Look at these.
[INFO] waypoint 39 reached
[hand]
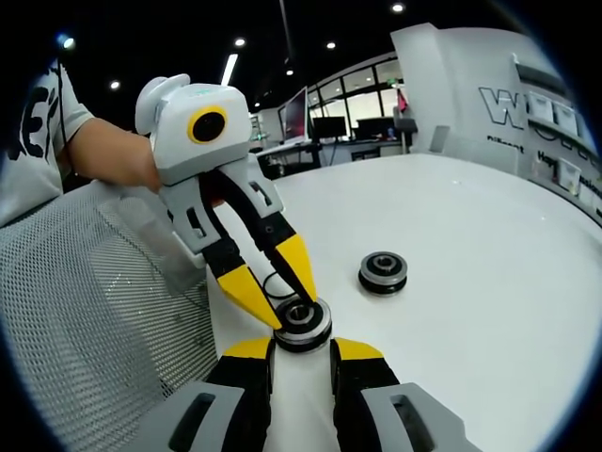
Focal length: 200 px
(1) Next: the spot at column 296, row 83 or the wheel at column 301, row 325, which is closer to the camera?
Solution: The wheel at column 301, row 325.
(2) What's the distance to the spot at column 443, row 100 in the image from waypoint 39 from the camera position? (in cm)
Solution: 143.9 cm.
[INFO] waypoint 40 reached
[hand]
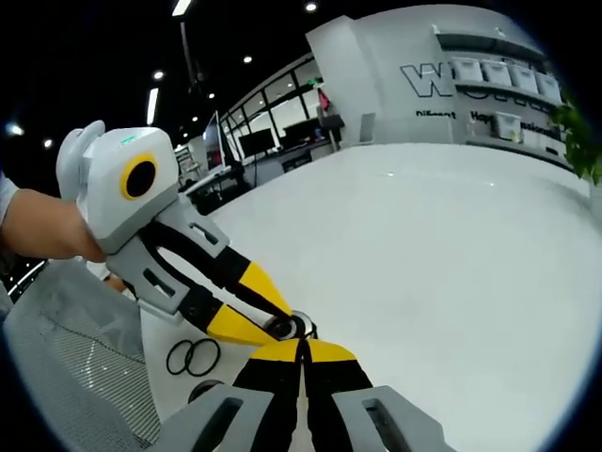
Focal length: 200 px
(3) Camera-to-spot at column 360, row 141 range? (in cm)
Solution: 220.7 cm.
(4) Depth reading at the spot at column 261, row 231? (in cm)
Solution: 35.4 cm.
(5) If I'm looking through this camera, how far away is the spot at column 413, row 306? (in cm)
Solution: 13.8 cm.
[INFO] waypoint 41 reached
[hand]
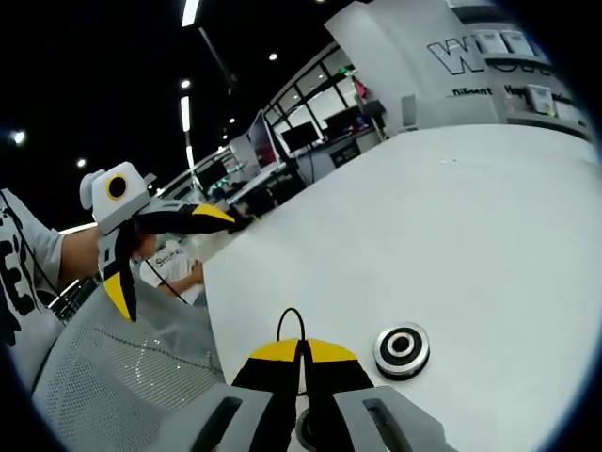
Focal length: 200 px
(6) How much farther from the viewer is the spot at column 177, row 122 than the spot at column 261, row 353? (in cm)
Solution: 256.4 cm.
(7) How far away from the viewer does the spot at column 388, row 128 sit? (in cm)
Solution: 209.8 cm.
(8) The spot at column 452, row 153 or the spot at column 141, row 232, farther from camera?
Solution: The spot at column 452, row 153.
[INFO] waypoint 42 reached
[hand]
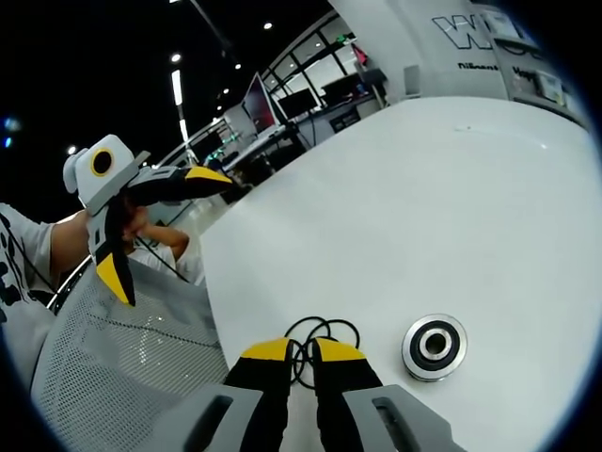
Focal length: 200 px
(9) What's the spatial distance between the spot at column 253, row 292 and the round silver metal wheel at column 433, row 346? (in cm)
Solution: 19.7 cm.
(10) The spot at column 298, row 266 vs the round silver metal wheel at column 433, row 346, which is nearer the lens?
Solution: The round silver metal wheel at column 433, row 346.
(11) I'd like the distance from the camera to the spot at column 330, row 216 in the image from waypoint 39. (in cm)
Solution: 31.4 cm.
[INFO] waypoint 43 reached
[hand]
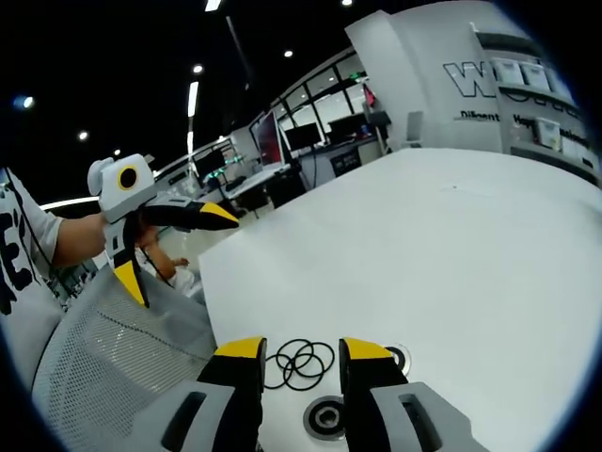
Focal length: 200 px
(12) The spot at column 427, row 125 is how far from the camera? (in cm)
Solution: 165.9 cm.
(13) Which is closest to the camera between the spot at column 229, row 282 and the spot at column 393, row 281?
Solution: The spot at column 393, row 281.
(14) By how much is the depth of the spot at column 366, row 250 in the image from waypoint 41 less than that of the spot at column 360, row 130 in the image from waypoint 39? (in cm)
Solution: 208.7 cm.
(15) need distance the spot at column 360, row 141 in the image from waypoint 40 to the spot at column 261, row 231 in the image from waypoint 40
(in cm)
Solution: 235.6 cm.
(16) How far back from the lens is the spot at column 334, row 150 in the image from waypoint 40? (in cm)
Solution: 242.8 cm.
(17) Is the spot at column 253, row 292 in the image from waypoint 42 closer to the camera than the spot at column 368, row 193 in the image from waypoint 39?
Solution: Yep.
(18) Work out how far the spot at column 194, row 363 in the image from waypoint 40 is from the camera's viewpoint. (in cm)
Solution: 14.1 cm.
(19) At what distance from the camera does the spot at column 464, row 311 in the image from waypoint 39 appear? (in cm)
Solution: 11.4 cm.
